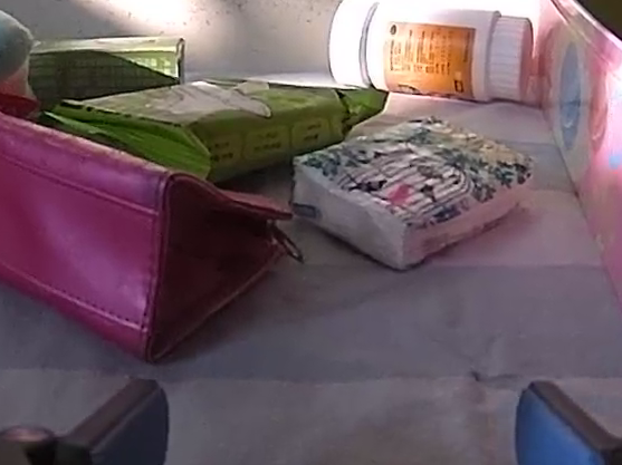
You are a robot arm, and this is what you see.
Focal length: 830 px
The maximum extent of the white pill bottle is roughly 109 mm.
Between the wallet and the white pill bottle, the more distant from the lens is the white pill bottle.
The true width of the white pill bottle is 46 mm.
